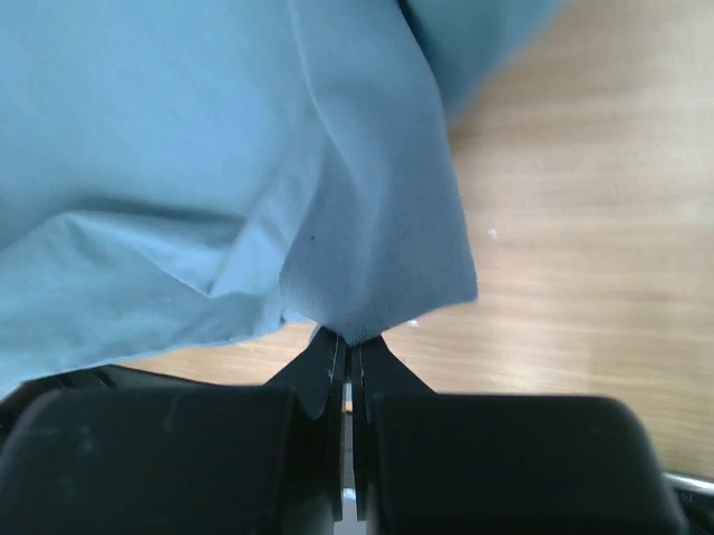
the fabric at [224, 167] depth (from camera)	256mm
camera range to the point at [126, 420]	33mm
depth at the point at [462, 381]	281mm
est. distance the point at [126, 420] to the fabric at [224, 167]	242mm
